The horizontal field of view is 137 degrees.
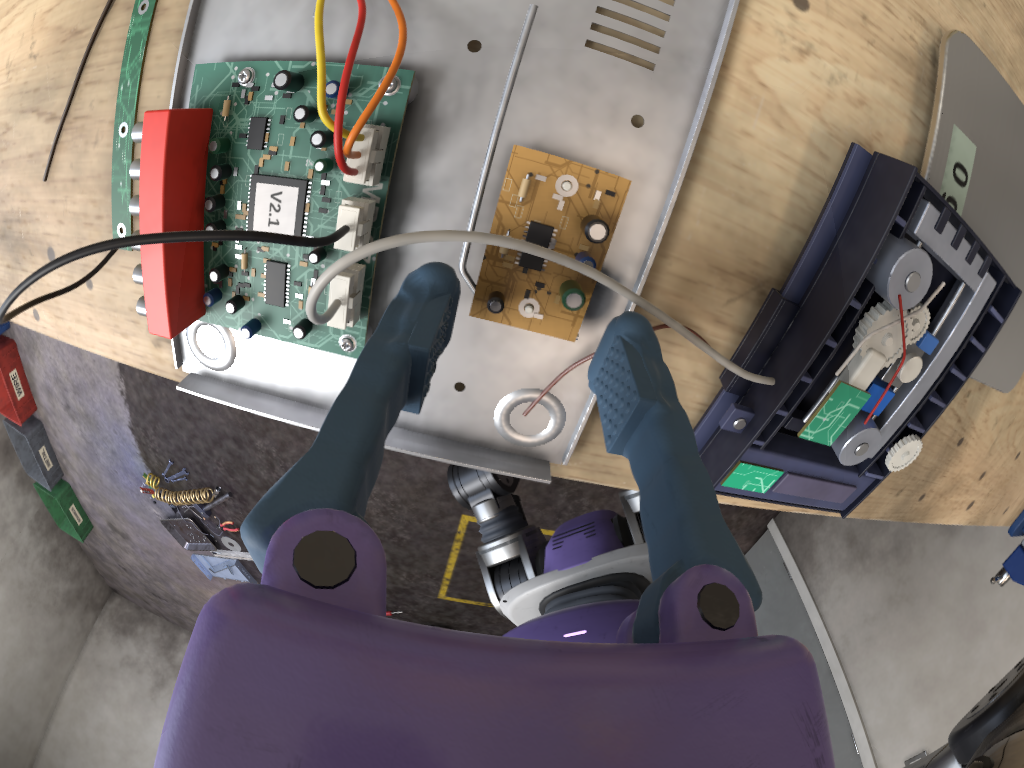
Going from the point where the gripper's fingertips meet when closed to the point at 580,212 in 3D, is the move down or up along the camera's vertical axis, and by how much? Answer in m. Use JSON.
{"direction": "up", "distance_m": 0.039}

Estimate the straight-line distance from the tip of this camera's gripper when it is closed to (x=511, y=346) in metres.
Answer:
0.04

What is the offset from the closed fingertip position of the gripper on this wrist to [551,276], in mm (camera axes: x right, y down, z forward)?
(8, -19, 10)

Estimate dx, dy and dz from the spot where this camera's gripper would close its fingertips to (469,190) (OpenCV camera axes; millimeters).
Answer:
(-20, -49, 3)

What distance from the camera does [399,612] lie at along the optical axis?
1.94 m

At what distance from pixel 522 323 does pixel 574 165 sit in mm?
59

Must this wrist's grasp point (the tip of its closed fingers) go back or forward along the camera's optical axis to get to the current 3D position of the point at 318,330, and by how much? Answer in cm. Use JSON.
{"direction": "forward", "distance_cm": 2.0}

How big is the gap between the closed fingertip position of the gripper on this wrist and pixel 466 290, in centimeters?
3.6

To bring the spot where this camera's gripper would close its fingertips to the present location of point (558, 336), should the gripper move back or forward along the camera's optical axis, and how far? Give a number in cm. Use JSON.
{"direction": "forward", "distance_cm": 2.1}

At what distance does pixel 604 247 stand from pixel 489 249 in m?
0.04

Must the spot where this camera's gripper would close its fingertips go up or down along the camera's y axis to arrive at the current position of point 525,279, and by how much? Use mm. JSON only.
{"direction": "up", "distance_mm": 18}

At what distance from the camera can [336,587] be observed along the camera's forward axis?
0.05 m

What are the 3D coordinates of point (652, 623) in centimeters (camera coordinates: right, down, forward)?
(2.5, 4.3, 6.6)

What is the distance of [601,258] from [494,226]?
0.04 m

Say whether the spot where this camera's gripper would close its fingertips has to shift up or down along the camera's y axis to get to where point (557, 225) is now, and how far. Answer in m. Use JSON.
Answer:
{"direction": "up", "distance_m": 0.035}

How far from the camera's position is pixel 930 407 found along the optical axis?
0.15 meters

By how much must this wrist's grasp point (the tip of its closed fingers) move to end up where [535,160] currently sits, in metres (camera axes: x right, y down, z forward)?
(0.002, -0.053, -0.011)

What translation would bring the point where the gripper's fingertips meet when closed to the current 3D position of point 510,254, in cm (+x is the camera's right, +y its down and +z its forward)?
(-0.6, -2.6, 0.6)

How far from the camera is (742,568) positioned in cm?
7.1

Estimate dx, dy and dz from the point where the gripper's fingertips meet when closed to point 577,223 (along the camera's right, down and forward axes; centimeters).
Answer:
(1.7, -3.6, 0.0)
